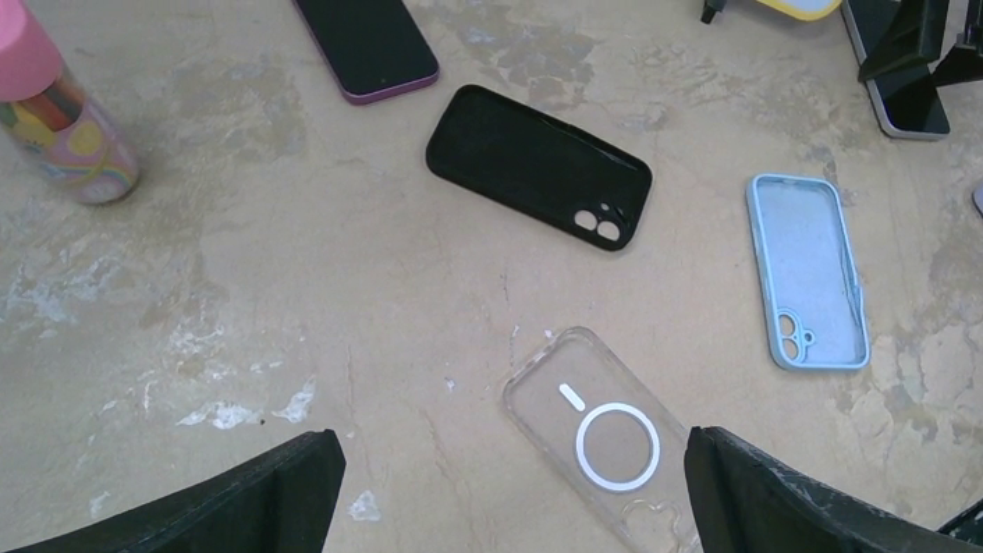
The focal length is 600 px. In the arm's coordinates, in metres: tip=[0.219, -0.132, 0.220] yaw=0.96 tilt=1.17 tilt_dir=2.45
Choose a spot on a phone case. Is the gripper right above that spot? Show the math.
Phone case: at (506, 152)
Going straight down, the gripper lands at: (456, 499)
Gap right in the picture ≈ 0.021 m
Gap up in the picture ≈ 0.231 m
Picture right, in the arm's axes = (cos(yaw), sin(yaw)) = (cos(0.96), sin(0.96)) = (0.574, 0.819)
Picture up, in the arm's axes = (-sin(yaw), cos(yaw)) = (-0.819, 0.574)
Move = gap right × picture right + gap up × picture up = 0.021 × (0.574, 0.819) + 0.231 × (-0.819, 0.574) = (-0.177, 0.150) m
New position = tip + move = (0.219, -0.132) + (-0.177, 0.150) = (0.042, 0.018) m
Distance to move = √((-0.177)² + 0.150²) = 0.232 m
Lined up (within 0.02 m)? 0.232 ≥ 0.02, so no
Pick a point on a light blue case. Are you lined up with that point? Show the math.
Light blue case: at (818, 340)
Going straight down, the gripper lands at: (456, 499)
Gap right in the picture ≈ 0.251 m
Gap up in the picture ≈ 0.114 m
Picture right, in the arm's axes = (cos(yaw), sin(yaw)) = (cos(0.96), sin(0.96)) = (0.574, 0.819)
Picture up, in the arm's axes = (-sin(yaw), cos(yaw)) = (-0.819, 0.574)
Move = gap right × picture right + gap up × picture up = 0.251 × (0.574, 0.819) + 0.114 × (-0.819, 0.574) = (0.051, 0.271) m
New position = tip + move = (0.219, -0.132) + (0.051, 0.271) = (0.270, 0.139) m
Distance to move = √(0.051² + 0.271²) = 0.276 m
Lined up (within 0.02 m)? 0.276 ≥ 0.02, so no
